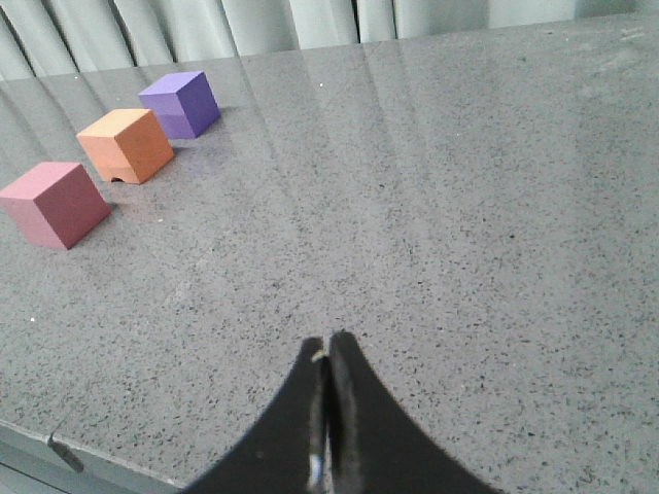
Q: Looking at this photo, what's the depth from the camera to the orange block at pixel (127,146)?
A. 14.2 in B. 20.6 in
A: B
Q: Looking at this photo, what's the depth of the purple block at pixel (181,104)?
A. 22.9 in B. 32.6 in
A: A
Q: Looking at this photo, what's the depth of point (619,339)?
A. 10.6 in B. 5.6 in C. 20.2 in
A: A
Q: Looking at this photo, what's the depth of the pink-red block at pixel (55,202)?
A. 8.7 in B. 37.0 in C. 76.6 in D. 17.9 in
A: D
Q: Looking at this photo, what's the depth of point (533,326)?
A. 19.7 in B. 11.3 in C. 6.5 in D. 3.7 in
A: B
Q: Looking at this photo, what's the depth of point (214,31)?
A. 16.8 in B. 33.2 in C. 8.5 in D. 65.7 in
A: B
